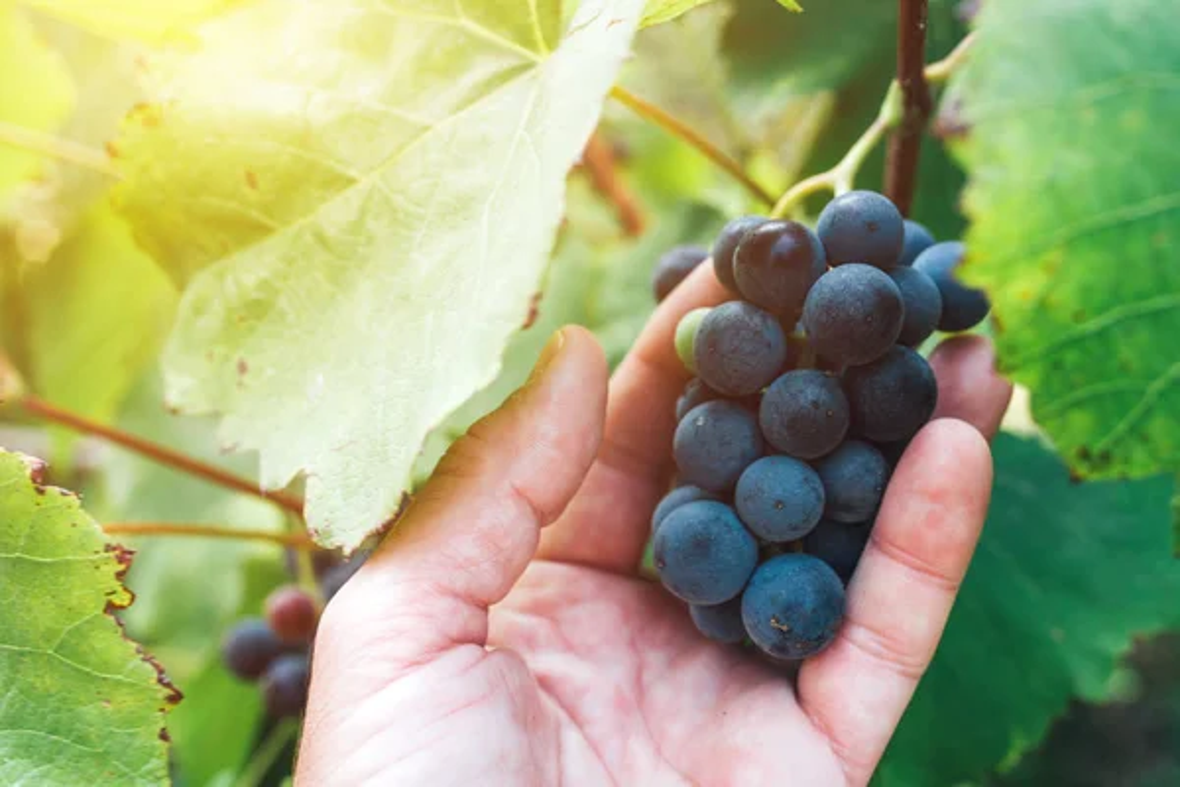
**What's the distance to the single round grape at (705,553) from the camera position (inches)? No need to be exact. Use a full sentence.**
The single round grape at (705,553) appears at a camera distance of 9 inches.

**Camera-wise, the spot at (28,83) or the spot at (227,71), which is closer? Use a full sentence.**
In the depth comparison of the spot at (28,83) and the spot at (227,71), the closer one is the spot at (227,71).

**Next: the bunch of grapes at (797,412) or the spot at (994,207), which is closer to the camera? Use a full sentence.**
Between the bunch of grapes at (797,412) and the spot at (994,207), the one closer to the camera is the spot at (994,207).

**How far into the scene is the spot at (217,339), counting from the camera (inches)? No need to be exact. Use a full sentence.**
The spot at (217,339) sits 10 inches from the camera.

